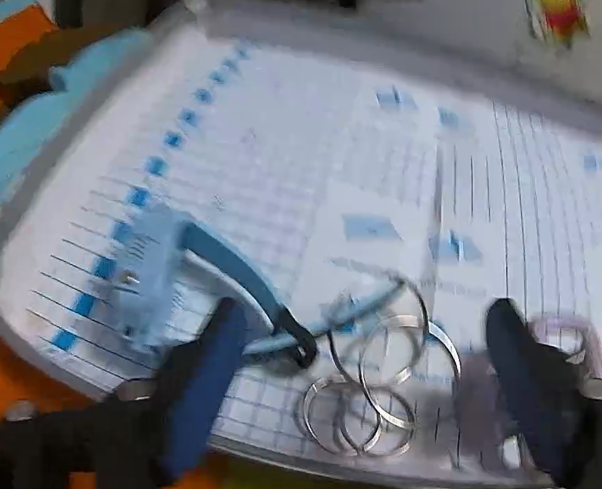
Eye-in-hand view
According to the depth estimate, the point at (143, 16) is 34.3 inches from the camera.
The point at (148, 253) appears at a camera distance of 5.4 inches.
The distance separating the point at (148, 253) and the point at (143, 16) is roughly 38.1 inches.
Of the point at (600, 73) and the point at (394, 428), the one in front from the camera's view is the point at (394, 428).
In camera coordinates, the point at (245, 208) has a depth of 7.7 inches.
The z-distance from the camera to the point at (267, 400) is 6.0 inches.
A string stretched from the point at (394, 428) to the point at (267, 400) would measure 1.9 inches.
